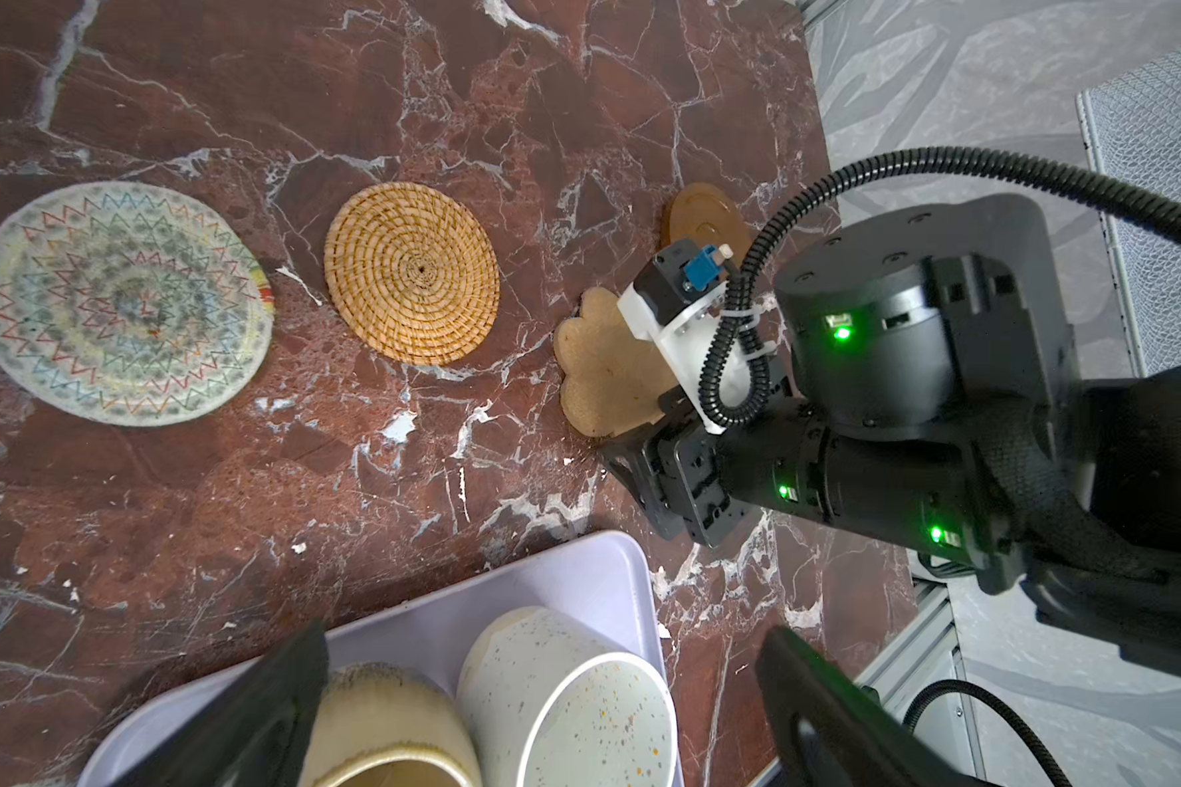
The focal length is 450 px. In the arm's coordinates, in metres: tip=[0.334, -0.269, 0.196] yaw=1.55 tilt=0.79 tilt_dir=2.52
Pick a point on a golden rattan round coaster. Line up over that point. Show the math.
Golden rattan round coaster: pixel (412, 267)
Going straight down, the gripper lands at: (372, 542)
Error right in the image ≈ 0.013 m
Error up in the image ≈ 0.152 m
Image right, in the arm's axes = (cos(yaw), sin(yaw)) = (cos(1.55), sin(1.55)) = (0.021, 1.000)
Image up, in the arm's axes = (-sin(yaw), cos(yaw)) = (-1.000, 0.021)
Move = error right × image right + error up × image up = 0.013 × (0.021, 1.000) + 0.152 × (-1.000, 0.021) = (-0.152, 0.016) m
Target = tip + move = (0.334, -0.269) + (-0.152, 0.016) = (0.182, -0.253) m
Length of the move = √((-0.152)² + 0.016²) = 0.153 m
Lined up to begin with (within 0.02 m)? 0.153 ≥ 0.02, so no
